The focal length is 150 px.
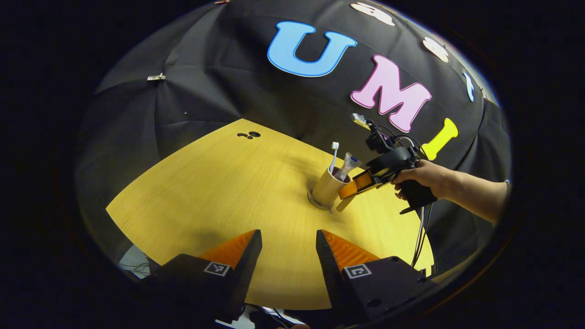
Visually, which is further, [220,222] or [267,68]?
[267,68]

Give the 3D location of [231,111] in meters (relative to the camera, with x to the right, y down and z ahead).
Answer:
(-0.299, -0.311, 0.622)

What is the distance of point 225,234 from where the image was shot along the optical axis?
0.764 ft

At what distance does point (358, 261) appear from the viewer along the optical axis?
0.260ft

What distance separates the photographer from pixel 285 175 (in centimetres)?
46.0

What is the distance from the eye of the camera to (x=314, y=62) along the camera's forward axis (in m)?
0.420

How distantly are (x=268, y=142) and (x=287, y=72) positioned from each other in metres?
0.349

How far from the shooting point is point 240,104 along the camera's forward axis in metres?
0.600

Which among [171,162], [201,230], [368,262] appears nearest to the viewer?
[368,262]

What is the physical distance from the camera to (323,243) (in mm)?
114

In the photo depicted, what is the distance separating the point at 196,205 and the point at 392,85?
80.3cm

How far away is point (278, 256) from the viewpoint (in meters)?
0.236

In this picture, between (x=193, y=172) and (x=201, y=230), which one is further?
(x=193, y=172)

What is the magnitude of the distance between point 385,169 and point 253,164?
36.3 cm

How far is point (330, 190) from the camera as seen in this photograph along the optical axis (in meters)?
0.371

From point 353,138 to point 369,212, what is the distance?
39.0 cm

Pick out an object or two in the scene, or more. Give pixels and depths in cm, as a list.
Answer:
- table [219,192]: 31.0 cm
- coaster [319,203]: 40.1 cm

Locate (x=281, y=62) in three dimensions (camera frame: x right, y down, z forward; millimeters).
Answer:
(-42, -468, 429)
